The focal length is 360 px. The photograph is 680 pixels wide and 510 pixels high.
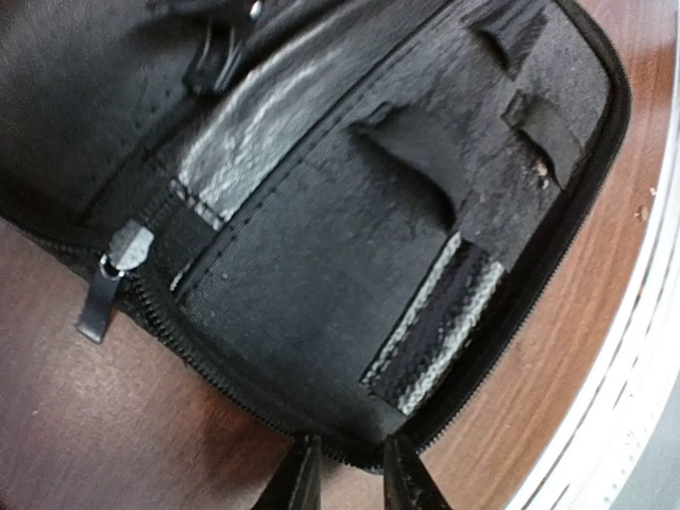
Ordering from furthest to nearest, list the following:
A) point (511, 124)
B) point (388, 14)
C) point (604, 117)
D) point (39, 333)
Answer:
1. point (604, 117)
2. point (511, 124)
3. point (388, 14)
4. point (39, 333)

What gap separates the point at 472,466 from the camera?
12.4cm

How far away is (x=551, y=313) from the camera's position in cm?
13.3

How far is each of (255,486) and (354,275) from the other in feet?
0.244

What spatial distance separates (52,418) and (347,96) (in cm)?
13.3

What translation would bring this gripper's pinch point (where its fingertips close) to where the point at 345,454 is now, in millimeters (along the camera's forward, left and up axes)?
(4, 2, -3)

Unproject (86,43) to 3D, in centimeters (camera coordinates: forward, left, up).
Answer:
(6.7, 7.2, 6.1)

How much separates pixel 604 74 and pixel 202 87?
0.201 meters

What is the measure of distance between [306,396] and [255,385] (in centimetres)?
1.5

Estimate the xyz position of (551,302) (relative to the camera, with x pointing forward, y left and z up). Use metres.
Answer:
(0.133, -0.085, -0.015)

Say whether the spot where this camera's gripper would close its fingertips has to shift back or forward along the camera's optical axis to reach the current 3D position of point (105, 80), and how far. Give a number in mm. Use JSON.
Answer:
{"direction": "back", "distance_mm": 21}

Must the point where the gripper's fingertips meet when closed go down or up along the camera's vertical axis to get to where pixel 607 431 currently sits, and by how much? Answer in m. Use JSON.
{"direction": "down", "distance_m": 0.045}

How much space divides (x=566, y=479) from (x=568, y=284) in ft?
0.371

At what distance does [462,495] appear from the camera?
0.124 m

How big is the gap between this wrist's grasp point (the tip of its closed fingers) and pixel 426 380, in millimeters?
33

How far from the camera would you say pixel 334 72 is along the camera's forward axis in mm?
95

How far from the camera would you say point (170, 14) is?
7.4cm

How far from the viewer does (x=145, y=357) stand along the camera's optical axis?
3.39 inches

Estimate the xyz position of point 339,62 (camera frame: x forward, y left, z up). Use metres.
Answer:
(0.095, 0.003, 0.060)

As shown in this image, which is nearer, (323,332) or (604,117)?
(323,332)

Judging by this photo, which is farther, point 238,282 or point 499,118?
point 499,118

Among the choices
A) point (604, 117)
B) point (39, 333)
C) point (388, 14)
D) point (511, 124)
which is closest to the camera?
point (39, 333)

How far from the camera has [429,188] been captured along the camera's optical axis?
0.109 metres

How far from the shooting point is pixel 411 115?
10.4cm

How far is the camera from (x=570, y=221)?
0.129 metres

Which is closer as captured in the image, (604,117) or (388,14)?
(388,14)
